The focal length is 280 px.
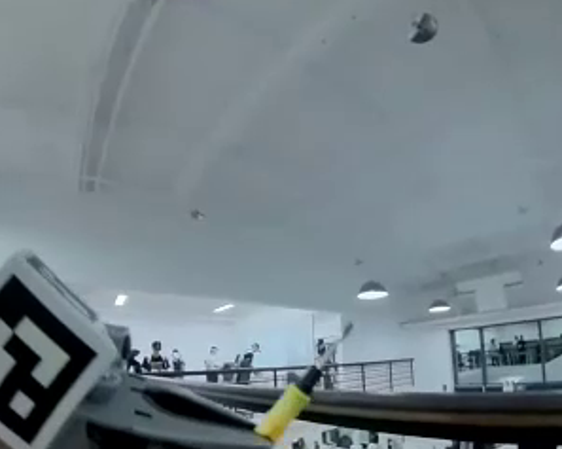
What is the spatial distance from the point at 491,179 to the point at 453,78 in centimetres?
164.8

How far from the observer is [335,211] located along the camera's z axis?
4417 mm

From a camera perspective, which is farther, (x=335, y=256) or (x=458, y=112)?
(x=335, y=256)

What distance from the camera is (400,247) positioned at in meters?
5.039

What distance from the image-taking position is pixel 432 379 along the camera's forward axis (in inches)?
199.29

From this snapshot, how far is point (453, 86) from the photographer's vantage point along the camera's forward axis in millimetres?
2443

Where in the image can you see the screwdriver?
(284, 404)

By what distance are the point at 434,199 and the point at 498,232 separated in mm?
1608

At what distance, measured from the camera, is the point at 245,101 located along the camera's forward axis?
9.654ft

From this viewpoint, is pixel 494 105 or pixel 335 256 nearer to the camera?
pixel 494 105

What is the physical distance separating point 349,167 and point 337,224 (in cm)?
128.7

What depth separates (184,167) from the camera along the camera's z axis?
12.397 feet

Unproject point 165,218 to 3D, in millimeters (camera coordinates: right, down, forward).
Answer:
(-1708, -135, 4405)

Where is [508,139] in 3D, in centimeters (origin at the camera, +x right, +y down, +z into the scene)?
(243.4, -115.0, 273.1)

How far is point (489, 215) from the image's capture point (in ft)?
12.691

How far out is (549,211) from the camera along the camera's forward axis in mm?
3441

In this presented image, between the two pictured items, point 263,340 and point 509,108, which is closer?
point 509,108

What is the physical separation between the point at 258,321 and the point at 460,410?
20.705 feet
